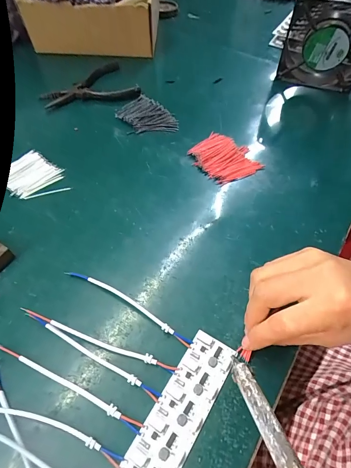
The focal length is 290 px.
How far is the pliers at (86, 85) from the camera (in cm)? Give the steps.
Opposite edges: (39, 98), (139, 86)
Actual size across the line of sight ~ 15.9 cm
Size in pixels = sqrt((139 - 39)**2 + (98 - 86)**2) = 101 px
Distance = focal length * actual size / size in pixels = 290 * 15.9 / 101 = 45.7 cm
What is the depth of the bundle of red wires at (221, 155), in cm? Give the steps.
Opposite edges: (210, 134), (249, 176)
Actual size across the line of sight ~ 7.5 cm
Size in pixels = sqrt((249 - 210)**2 + (176 - 134)**2) = 57 px
Distance = focal length * actual size / size in pixels = 290 * 7.5 / 57 = 38.2 cm
